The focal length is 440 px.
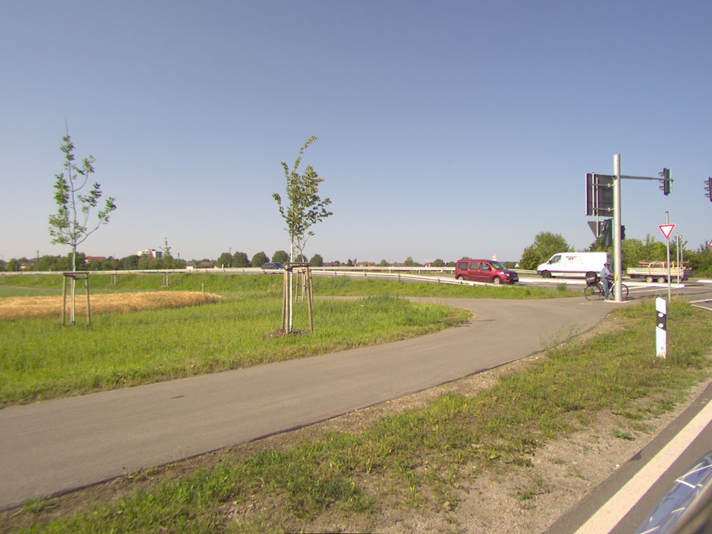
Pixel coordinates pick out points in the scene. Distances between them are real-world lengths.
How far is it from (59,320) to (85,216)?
3.33 meters

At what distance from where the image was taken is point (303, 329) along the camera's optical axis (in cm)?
1158

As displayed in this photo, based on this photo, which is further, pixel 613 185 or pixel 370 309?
pixel 613 185

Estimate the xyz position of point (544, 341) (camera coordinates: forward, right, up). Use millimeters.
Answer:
(9616, 4006, -1530)

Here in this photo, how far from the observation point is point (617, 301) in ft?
60.9

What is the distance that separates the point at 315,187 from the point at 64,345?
6.82 m

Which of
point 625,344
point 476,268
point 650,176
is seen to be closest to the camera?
point 625,344

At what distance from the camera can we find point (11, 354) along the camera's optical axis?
7835 millimetres

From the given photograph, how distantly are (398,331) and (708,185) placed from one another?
24.4 metres

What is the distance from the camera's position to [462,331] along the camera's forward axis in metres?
11.8

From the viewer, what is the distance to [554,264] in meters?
40.0

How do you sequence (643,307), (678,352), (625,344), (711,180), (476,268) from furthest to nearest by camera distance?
(476,268) > (711,180) > (643,307) > (625,344) > (678,352)

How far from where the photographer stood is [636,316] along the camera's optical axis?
14125mm

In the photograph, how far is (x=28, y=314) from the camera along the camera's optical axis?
52.1 feet

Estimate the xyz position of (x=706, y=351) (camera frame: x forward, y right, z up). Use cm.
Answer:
(793, 603, -140)

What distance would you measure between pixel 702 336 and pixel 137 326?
14.9m

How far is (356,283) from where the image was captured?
36989 mm

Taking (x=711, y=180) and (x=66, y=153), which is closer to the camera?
(x=66, y=153)

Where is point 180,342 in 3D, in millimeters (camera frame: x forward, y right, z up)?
(10246, -4153, -1712)

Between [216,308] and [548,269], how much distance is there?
31.5m

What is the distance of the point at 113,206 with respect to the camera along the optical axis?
14.4 meters

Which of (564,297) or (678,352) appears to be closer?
(678,352)

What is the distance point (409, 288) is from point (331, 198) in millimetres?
21549
